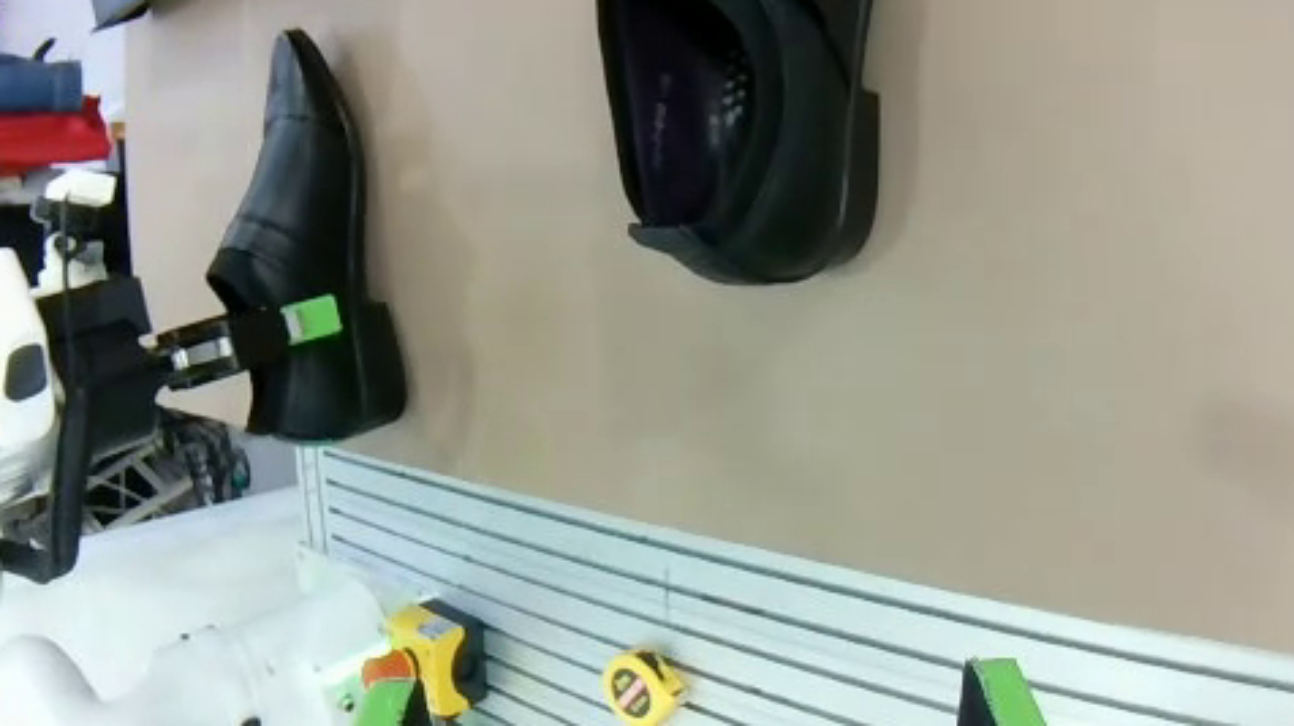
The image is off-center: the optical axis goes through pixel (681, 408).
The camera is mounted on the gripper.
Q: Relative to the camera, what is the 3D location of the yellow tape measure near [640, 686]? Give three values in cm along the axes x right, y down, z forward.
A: [-2.9, 20.5, 70.2]
